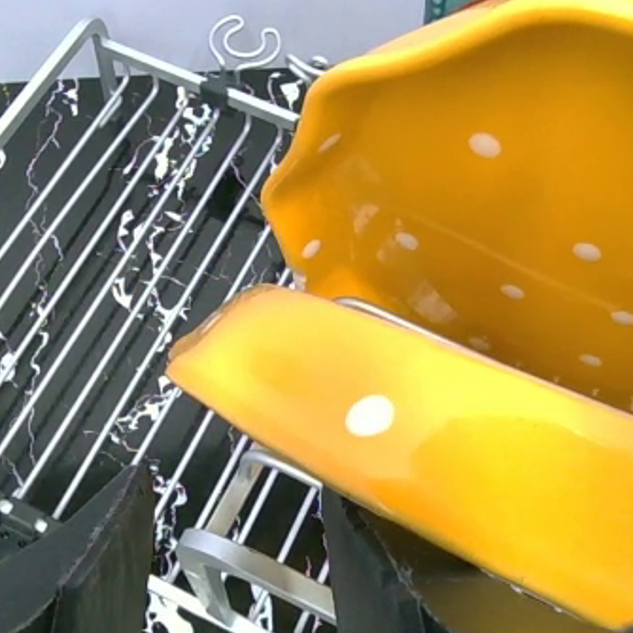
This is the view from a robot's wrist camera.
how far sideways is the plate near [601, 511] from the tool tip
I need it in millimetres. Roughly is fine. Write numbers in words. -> Forty-five millimetres right.
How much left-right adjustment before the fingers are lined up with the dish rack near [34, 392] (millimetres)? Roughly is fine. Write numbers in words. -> One hundred thirty-eight millimetres left.
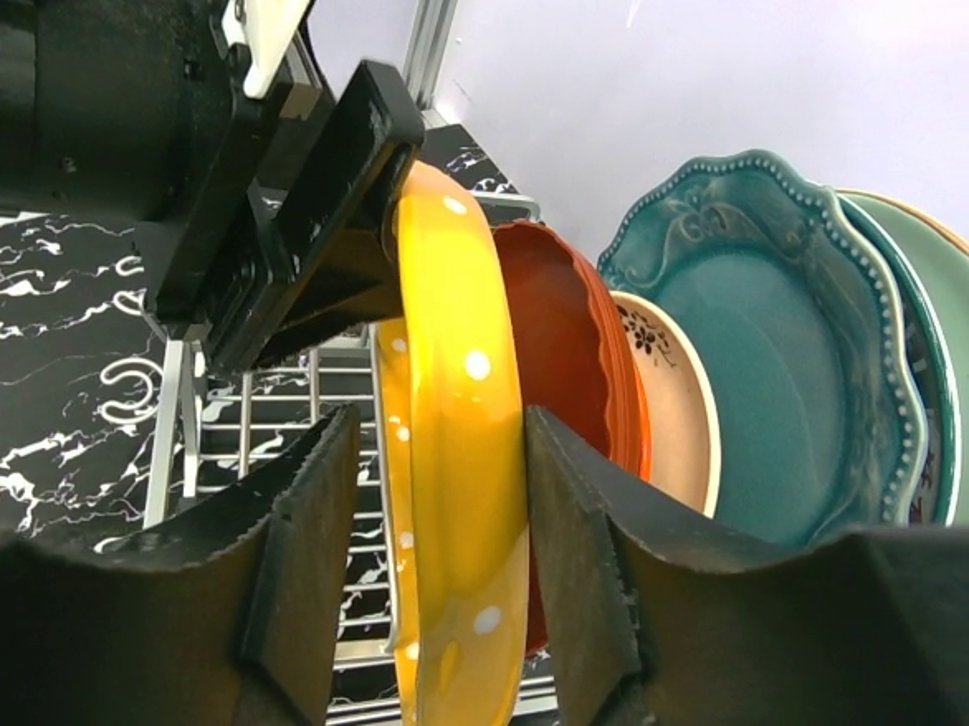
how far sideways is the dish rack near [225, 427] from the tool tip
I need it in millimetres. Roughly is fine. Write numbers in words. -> One hundred seventy millimetres left.
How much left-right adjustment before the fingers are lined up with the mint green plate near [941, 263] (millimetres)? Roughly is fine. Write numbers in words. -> One hundred sixty-nine millimetres right.
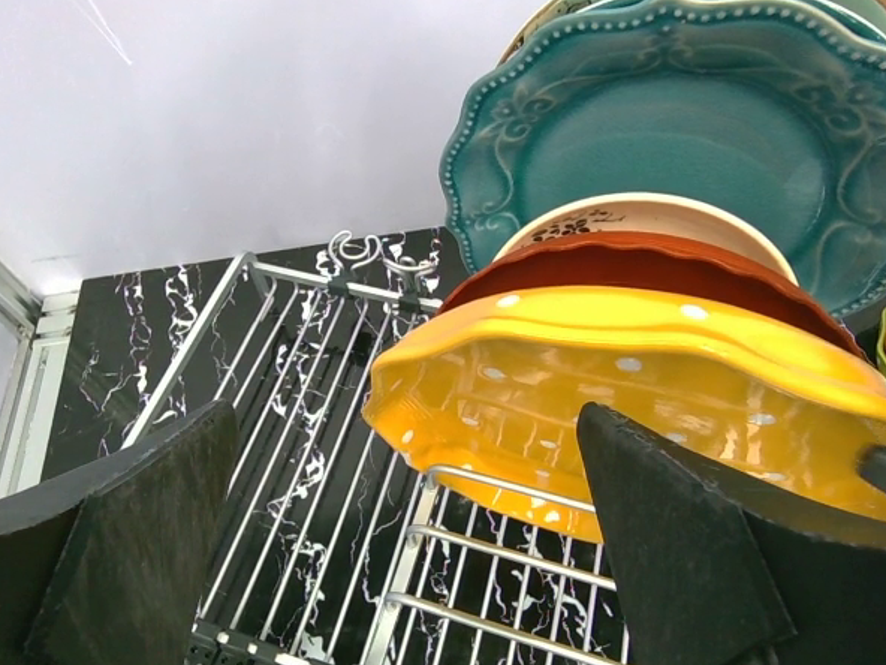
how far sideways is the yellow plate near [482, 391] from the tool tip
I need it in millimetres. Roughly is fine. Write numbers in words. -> Twenty-five millimetres right.
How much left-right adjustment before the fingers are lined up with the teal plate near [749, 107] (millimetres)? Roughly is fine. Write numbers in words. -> One hundred twenty-seven millimetres right.
